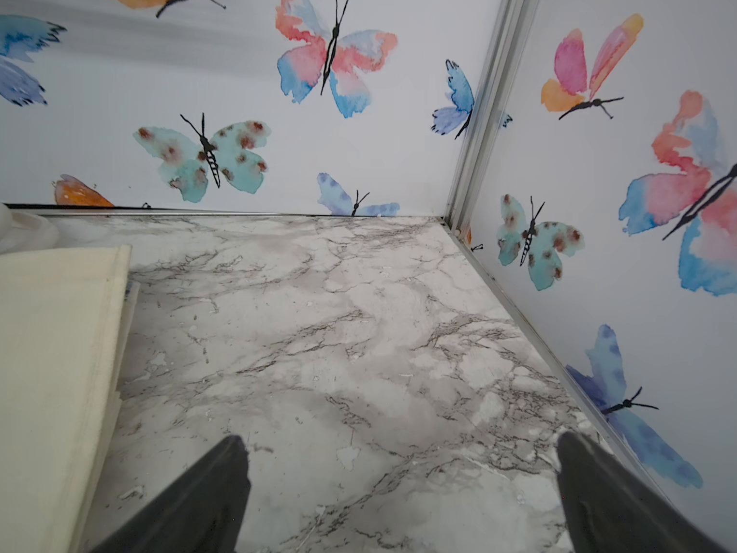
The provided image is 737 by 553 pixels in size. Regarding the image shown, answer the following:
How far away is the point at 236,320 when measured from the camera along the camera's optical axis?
315 millimetres

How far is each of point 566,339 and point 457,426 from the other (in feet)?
0.671

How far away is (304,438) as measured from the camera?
24.1 centimetres

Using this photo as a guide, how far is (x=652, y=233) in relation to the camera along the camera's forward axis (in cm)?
27.7

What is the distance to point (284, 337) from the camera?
1.005ft

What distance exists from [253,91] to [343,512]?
415 millimetres

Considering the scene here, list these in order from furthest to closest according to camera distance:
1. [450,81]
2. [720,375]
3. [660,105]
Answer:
[450,81], [660,105], [720,375]

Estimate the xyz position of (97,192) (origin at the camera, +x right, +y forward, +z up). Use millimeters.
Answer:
(-334, 433, 97)

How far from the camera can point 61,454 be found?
188mm

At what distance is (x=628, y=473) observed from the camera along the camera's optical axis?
7.2 cm

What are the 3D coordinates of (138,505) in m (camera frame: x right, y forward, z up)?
(-0.134, 0.205, -0.125)

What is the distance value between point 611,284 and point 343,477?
1.011 ft

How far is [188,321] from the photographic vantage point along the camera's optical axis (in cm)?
30.7

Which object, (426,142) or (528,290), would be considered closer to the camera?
(528,290)

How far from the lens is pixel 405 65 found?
418mm

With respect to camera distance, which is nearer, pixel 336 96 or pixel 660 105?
pixel 660 105

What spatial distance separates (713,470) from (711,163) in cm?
23.5

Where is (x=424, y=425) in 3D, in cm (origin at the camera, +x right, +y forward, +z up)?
(4.6, 25.8, -11.1)

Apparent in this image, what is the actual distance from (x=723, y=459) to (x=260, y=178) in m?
0.554

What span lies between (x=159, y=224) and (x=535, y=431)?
45.0 cm

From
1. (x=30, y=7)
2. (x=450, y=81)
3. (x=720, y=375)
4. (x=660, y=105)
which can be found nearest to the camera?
(x=720, y=375)

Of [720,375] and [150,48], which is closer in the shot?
[720,375]

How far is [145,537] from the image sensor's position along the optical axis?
6.4 centimetres
